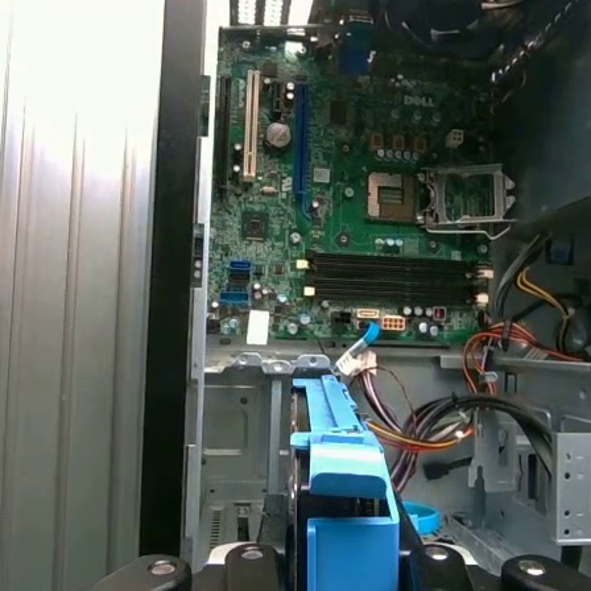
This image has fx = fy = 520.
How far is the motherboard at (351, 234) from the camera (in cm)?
42.9
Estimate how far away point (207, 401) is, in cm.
41.4
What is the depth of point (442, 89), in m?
0.44
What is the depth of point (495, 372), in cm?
41.2
